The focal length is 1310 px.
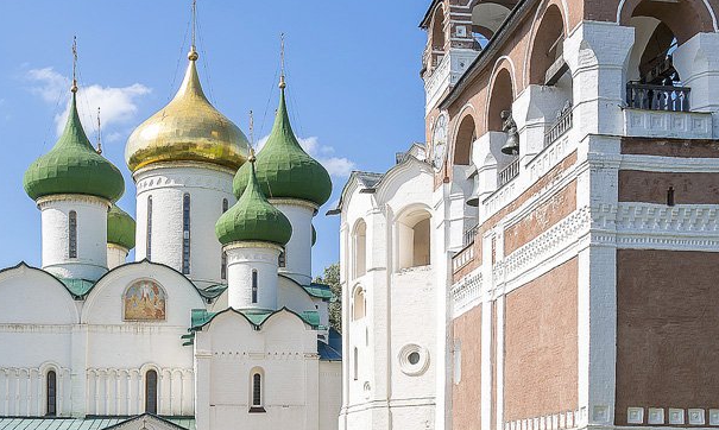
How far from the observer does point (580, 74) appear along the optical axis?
21721 mm

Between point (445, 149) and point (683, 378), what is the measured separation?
445 inches

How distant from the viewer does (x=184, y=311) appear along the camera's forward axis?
125 ft

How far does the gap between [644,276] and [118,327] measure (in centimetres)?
2027

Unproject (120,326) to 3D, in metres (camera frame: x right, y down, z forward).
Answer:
(-6.92, 3.22, 37.68)

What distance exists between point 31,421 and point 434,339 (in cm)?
1254

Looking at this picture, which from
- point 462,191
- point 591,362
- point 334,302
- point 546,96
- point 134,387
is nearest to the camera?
point 591,362

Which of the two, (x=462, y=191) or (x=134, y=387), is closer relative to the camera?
(x=462, y=191)

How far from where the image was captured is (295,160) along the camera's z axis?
135 ft

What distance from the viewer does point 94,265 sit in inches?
1524

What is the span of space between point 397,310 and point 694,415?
11452mm

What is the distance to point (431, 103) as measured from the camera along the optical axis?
33223 millimetres

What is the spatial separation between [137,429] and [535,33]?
653 inches

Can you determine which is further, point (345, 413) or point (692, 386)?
point (345, 413)

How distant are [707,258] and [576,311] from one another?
7.26 feet

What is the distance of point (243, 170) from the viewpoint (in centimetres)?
4014

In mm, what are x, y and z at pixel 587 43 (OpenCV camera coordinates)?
(3703, -2790, 21645)

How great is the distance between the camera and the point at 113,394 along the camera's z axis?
122 feet

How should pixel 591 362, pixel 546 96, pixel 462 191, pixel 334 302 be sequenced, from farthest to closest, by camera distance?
pixel 334 302
pixel 462 191
pixel 546 96
pixel 591 362

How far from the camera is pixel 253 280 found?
3795 centimetres

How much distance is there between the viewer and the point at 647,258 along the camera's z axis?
2118 centimetres

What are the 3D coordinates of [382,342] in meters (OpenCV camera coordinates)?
(0.54, 3.04, 31.25)

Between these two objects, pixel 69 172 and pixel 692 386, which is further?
pixel 69 172
